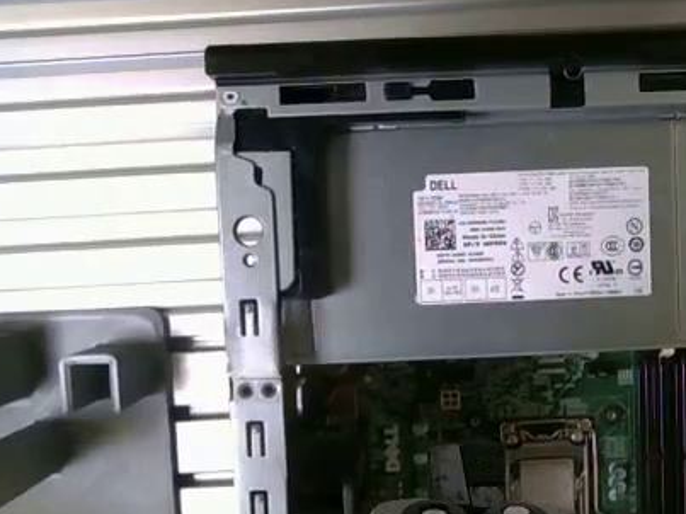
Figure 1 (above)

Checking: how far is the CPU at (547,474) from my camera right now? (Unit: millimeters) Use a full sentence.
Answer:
The distance between the lens and the CPU at (547,474) is 353 millimeters.
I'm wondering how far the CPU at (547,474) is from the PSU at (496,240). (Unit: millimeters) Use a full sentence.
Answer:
A string stretched from the PSU at (496,240) to the CPU at (547,474) would measure 192 millimeters.
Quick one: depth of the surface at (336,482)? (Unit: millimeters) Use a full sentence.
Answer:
The distance between the lens and the surface at (336,482) is 237 millimeters.
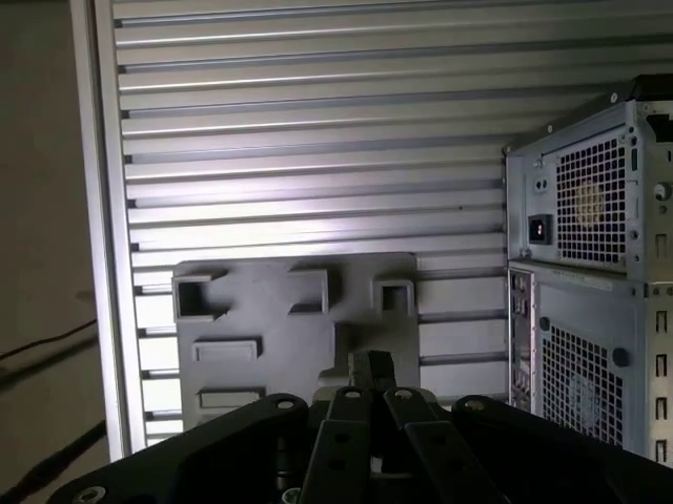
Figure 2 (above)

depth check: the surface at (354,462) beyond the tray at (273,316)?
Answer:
nope
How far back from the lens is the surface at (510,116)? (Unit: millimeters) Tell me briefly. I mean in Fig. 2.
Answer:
The scene depth at the surface at (510,116) is 363 millimeters.
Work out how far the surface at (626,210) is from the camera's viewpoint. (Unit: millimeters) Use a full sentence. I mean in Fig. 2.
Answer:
The estimated depth of the surface at (626,210) from the camera is 215 millimeters.
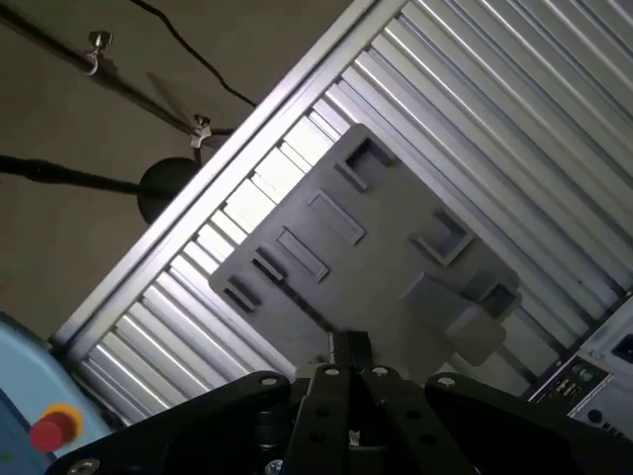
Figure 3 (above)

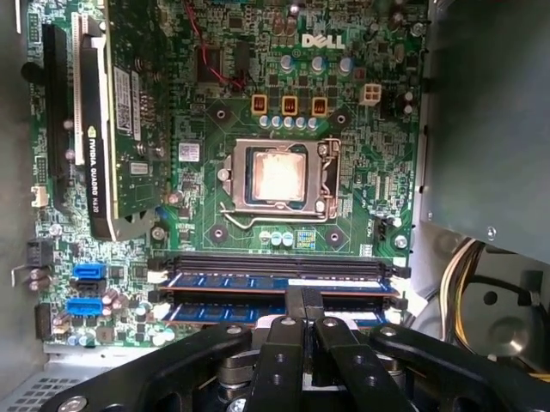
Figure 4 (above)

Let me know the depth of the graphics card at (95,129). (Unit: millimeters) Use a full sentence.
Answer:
The range from the camera to the graphics card at (95,129) is 144 millimeters.
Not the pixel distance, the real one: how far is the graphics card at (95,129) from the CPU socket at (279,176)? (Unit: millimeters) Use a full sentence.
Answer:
The distance of the graphics card at (95,129) from the CPU socket at (279,176) is about 105 millimeters.
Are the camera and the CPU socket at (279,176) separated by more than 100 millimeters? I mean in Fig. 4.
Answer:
yep
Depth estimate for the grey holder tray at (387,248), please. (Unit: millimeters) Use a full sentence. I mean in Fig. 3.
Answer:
Seen from the camera, the grey holder tray at (387,248) lies at a depth of 359 millimeters.
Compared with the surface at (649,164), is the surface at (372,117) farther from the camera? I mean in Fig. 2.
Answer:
yep
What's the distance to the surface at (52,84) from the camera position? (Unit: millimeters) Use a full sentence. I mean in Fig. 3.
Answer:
The camera sees the surface at (52,84) at a depth of 1132 millimeters.
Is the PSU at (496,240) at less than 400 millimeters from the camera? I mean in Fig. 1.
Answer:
yep
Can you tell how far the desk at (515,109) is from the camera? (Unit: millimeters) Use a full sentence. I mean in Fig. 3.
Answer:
The camera sees the desk at (515,109) at a depth of 358 millimeters.
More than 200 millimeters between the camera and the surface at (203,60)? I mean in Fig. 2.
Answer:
yep
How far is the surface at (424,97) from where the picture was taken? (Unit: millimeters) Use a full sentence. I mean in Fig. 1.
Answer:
The surface at (424,97) appears at a camera distance of 211 millimeters.
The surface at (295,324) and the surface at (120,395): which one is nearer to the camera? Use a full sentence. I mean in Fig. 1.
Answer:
Looking at the surface at (295,324) and the surface at (120,395), what sits nearer the lens is the surface at (295,324).
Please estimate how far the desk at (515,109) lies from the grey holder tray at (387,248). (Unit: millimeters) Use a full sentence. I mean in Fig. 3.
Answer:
Taking depth into account, the desk at (515,109) and the grey holder tray at (387,248) are 176 millimeters apart.
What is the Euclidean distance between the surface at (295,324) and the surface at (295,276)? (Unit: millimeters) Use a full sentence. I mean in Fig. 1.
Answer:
The estimated distance from the surface at (295,276) to the surface at (295,324) is 18 millimeters.
